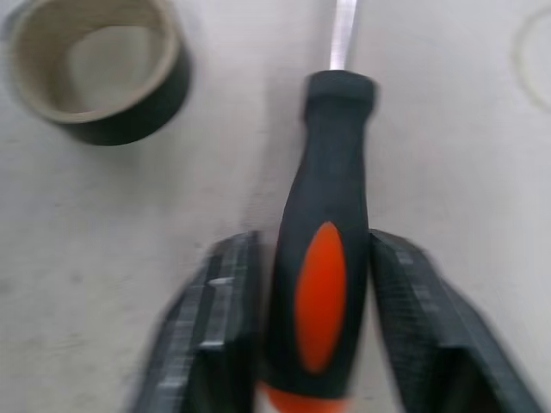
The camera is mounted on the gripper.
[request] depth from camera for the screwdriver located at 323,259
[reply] 3.3 inches
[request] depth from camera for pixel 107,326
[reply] 4.0 inches
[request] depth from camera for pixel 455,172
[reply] 4.5 inches
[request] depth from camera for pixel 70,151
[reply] 4.4 inches
